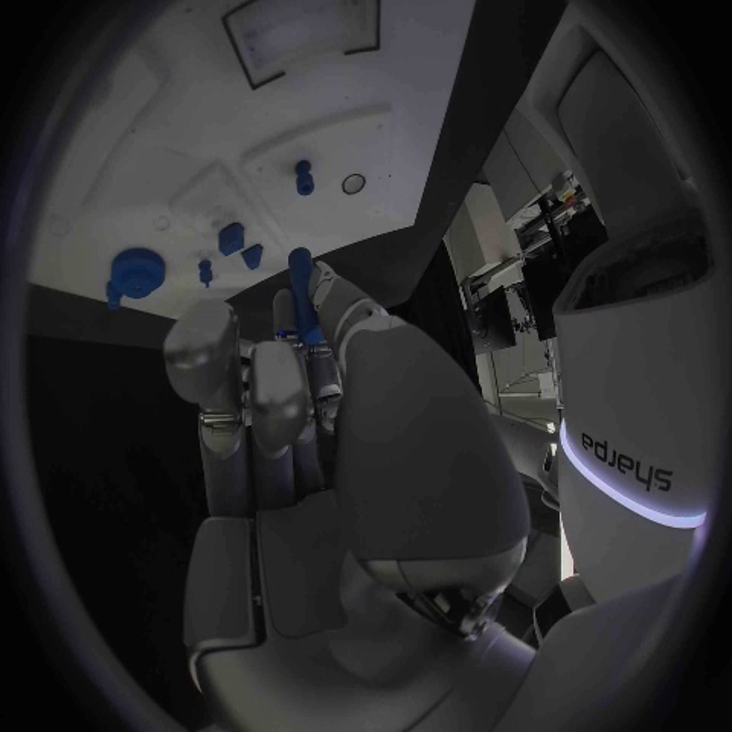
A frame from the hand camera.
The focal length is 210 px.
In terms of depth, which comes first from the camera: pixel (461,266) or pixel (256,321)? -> pixel (256,321)
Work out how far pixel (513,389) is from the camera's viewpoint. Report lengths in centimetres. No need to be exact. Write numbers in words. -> three hundred thirty-one centimetres
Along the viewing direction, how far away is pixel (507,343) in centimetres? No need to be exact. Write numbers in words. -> one hundred twenty-five centimetres
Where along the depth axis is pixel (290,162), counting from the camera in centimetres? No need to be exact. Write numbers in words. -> twelve centimetres
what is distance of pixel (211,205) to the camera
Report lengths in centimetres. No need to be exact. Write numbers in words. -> twelve centimetres
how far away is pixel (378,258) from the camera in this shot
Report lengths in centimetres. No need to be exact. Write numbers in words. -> thirty-three centimetres
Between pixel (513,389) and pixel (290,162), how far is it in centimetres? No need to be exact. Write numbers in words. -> four hundred forty-one centimetres
